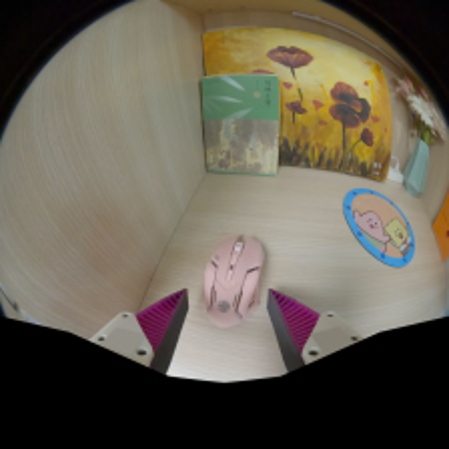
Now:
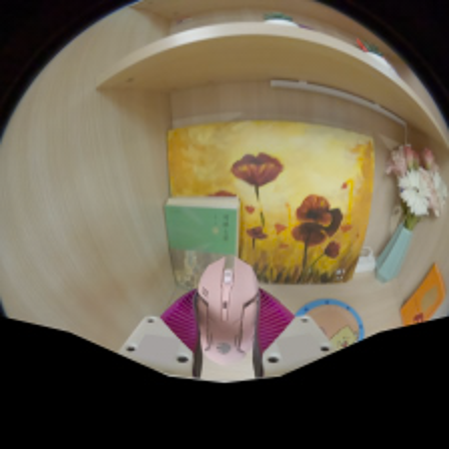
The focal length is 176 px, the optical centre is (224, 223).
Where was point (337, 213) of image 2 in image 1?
[365, 103]
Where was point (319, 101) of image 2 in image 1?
[332, 30]
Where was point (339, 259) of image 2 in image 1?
[374, 150]
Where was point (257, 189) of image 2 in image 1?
[293, 70]
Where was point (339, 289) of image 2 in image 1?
[378, 186]
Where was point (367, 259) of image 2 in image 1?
[395, 171]
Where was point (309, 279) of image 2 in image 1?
[350, 167]
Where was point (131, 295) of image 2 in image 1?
[160, 141]
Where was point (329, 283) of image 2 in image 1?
[368, 178]
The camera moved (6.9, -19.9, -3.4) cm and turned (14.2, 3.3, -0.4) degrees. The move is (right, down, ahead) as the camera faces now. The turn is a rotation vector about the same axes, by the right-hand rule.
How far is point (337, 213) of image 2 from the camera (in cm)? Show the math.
Match in image 1: (365, 103)
Lens distortion: too large to triangulate
Depth by eye ~ 33.8 cm
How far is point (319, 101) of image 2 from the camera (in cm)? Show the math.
Match in image 1: (332, 30)
Lens distortion: too large to triangulate
Depth by eye ~ 28.1 cm
